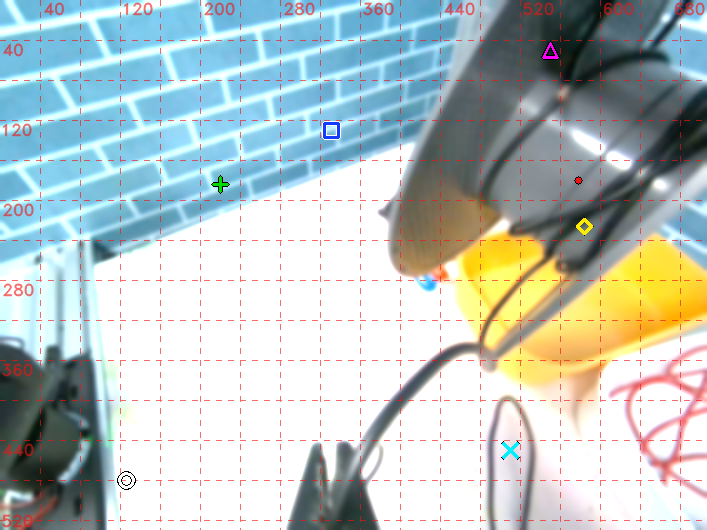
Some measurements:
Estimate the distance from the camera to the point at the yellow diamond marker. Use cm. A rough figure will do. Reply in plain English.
The image puts the point at the yellow diamond marker at a depth of 14 cm.
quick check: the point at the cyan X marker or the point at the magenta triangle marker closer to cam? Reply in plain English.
Comparing the point at the cyan X marker and the point at the magenta triangle marker, the smaller distance from the camera belongs to the point at the magenta triangle marker.
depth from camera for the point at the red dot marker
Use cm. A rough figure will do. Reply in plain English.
From the look of it, the point at the red dot marker is 14 cm from the camera.
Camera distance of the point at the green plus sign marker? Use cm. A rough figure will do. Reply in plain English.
The camera is separated from the point at the green plus sign marker by 54 cm.
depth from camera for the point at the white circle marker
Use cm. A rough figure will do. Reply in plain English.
The depth of the point at the white circle marker is 28 cm.
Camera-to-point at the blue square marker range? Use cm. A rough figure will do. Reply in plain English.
From where the picture was taken, the point at the blue square marker is about 61 cm away.
